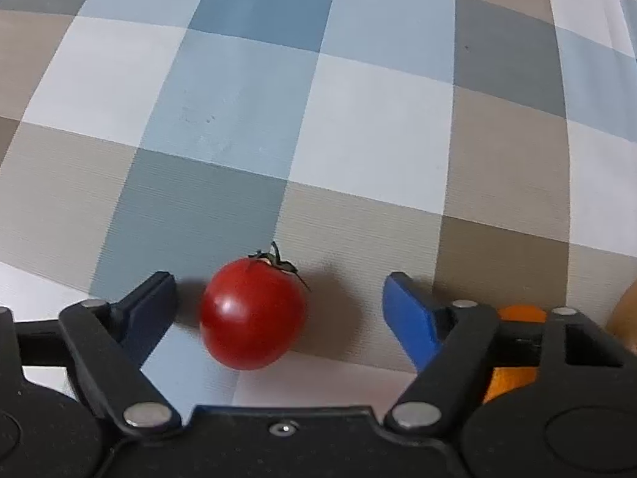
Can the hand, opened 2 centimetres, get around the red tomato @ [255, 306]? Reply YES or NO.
NO.

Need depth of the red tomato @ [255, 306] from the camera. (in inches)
5.4 inches or so.

